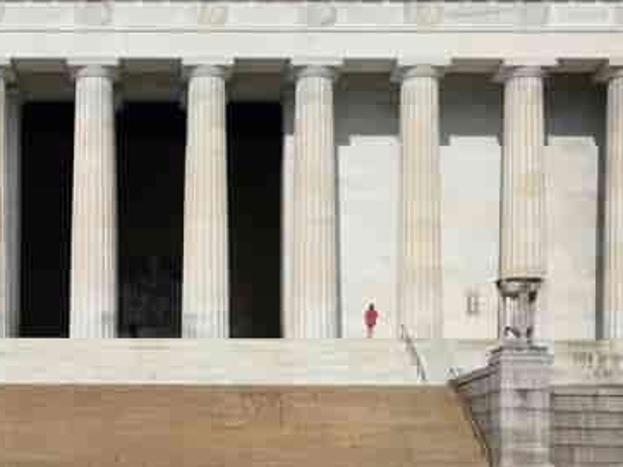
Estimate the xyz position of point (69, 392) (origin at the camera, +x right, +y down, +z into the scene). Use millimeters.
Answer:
(-5500, 3615, 45053)

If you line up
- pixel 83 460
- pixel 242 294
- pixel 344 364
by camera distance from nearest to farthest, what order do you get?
1. pixel 83 460
2. pixel 344 364
3. pixel 242 294

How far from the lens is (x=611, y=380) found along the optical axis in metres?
53.6

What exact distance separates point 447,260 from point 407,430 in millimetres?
17623

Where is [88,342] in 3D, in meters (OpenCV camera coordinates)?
(-6.06, 2.97, 53.83)

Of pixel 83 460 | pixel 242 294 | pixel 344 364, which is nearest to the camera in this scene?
pixel 83 460

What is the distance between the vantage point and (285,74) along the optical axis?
191 feet

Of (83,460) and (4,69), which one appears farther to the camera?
(4,69)

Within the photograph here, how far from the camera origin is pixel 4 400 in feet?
145

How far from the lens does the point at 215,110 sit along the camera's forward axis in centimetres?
5714

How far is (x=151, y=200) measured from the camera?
70845 millimetres

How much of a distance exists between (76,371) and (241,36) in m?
11.5

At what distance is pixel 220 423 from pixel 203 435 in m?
1.08

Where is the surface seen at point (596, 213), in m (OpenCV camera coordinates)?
(8.59, -0.61, 60.95)

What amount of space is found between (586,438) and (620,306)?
1777 cm

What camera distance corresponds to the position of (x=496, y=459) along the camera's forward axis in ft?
132

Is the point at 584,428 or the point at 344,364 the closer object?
the point at 584,428

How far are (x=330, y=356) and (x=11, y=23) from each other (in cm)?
1351

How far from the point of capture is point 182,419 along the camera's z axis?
43086mm

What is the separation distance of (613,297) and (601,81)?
659 cm

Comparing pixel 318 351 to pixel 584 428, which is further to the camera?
pixel 318 351

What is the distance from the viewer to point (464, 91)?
60922 millimetres

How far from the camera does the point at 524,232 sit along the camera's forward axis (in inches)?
2280
